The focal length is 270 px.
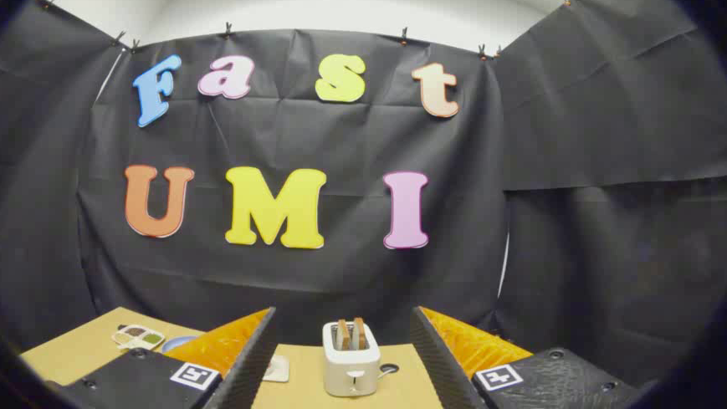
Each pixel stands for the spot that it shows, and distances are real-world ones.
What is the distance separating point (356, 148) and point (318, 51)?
0.550 meters

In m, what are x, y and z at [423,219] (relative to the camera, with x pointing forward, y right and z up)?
(0.970, 0.220, -0.064)

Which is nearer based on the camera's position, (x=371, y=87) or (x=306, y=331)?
(x=306, y=331)

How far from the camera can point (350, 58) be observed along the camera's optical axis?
3.260ft

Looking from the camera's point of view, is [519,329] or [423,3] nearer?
[519,329]

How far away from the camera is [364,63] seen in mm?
1007

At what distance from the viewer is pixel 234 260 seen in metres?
0.848

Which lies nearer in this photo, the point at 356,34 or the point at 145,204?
the point at 145,204

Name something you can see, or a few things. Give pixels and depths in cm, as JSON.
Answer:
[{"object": "toaster", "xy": [350, 360], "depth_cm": 48.5}]

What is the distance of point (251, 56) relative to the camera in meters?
0.926

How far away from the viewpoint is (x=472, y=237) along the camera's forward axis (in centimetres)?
97.0

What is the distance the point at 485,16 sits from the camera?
107.1 cm

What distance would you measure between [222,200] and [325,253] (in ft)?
1.392

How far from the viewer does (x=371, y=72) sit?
100.7 cm

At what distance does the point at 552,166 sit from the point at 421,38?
3.035 feet

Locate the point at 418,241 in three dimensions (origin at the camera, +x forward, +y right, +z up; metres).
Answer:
(0.960, 0.201, -0.154)

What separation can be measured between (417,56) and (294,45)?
0.571 m

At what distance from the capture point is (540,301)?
71.0cm
